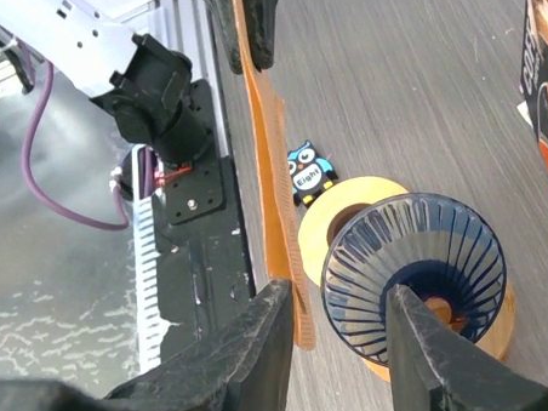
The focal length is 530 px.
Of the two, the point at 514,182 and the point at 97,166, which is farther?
the point at 97,166

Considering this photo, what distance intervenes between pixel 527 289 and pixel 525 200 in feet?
0.277

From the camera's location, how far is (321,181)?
1.742ft

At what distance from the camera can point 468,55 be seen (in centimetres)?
55.1

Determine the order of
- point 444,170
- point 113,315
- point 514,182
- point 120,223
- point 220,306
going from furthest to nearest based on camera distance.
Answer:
point 120,223 > point 113,315 > point 220,306 > point 444,170 > point 514,182

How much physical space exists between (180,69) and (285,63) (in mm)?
158

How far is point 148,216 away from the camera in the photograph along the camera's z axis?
629mm

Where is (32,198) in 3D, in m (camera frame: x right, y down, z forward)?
(-0.310, -0.008, 0.732)

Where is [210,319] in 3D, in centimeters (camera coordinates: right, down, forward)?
(-6.1, 11.4, 52.9)

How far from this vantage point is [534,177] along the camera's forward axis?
0.456 metres

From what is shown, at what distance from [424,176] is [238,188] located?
211 millimetres

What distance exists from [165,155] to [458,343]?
1.808 feet

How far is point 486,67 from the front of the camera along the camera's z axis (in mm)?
535

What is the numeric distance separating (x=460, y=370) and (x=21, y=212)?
736mm

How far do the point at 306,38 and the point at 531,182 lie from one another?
34.3cm

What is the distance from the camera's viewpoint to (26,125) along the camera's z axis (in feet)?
2.664

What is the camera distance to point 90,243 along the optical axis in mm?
648

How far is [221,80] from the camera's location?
2.275ft

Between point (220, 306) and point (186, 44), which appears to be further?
point (186, 44)

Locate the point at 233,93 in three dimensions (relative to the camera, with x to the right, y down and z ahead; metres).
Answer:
(-0.048, -0.138, 0.673)

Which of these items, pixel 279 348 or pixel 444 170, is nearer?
pixel 279 348

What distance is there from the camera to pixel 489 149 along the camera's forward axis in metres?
0.488

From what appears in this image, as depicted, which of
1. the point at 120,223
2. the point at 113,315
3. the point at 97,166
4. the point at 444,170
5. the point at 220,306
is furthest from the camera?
the point at 97,166
